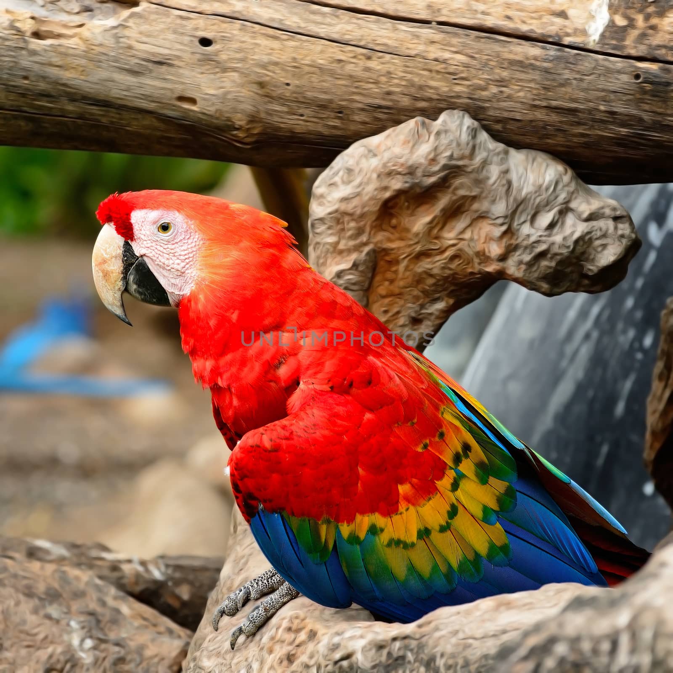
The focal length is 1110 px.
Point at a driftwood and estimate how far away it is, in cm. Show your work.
Location: (459, 223)
Endpoints: (311, 218), (634, 231)
Apparent size = sqrt((634 - 311)**2 + (231 - 218)**2) = 323 px
Physical size ~ 23.3 cm
Depth = focal length * physical size / apparent size = 1110 * 23.3 / 323 = 80.1 cm
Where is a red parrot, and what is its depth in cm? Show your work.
Location: (347, 429)
Endpoints: (101, 207), (537, 586)
Apparent size = sqrt((537 - 101)**2 + (586 - 207)**2) = 578 px
Physical size ~ 36.4 cm
Depth = focal length * physical size / apparent size = 1110 * 36.4 / 578 = 69.9 cm
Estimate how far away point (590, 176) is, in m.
0.818
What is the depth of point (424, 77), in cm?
77.8
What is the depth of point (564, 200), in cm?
78.9
